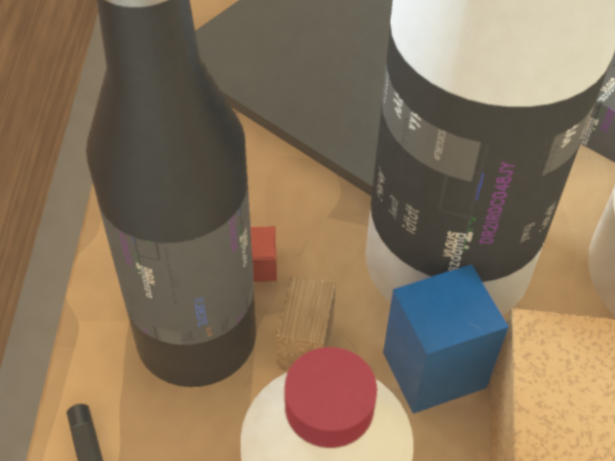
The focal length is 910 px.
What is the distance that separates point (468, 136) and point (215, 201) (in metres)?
0.100

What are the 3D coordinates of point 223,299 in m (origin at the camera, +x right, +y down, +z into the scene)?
(-0.036, 0.029, 0.387)

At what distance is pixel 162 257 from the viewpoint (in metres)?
0.352

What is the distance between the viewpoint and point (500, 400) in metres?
0.404

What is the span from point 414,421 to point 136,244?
163mm

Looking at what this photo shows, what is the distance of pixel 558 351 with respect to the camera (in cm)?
38.5

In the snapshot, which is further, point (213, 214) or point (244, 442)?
point (213, 214)

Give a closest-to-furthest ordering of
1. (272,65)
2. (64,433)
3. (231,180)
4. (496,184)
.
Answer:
(231,180)
(496,184)
(64,433)
(272,65)

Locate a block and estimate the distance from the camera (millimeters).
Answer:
(442, 337), 389 millimeters

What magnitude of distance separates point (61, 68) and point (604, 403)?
1.205 metres

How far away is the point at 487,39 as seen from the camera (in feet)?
1.028

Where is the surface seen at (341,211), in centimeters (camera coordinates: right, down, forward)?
(1.9, -1.0, 50.2)

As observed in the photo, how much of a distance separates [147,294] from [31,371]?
87.6 cm

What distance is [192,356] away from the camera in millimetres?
412

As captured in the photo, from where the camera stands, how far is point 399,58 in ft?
1.164

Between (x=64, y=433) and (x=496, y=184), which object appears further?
(x=64, y=433)

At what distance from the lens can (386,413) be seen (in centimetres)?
31.3

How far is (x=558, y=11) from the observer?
0.300 meters
